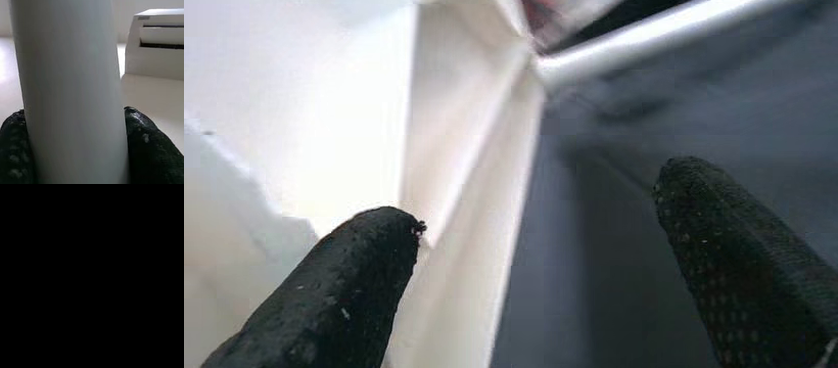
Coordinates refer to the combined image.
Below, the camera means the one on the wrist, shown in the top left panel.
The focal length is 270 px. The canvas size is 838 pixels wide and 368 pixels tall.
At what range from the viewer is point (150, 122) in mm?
79

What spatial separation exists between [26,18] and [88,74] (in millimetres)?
21

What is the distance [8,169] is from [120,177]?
0.096 ft

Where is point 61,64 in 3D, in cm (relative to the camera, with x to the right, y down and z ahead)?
(-0.8, -0.7, 6.5)

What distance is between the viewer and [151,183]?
0.065 m

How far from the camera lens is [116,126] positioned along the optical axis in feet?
0.230

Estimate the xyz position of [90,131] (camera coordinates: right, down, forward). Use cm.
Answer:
(-0.1, 1.0, 6.6)

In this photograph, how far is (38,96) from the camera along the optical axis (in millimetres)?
67

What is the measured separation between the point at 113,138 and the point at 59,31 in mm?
30

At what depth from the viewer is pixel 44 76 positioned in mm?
66

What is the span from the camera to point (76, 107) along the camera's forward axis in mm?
66

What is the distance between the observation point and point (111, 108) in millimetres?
70

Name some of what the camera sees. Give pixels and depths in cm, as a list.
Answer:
- tube (72, 79): 6.5 cm

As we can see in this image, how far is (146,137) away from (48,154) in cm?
2.6

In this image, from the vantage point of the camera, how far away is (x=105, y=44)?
0.226ft
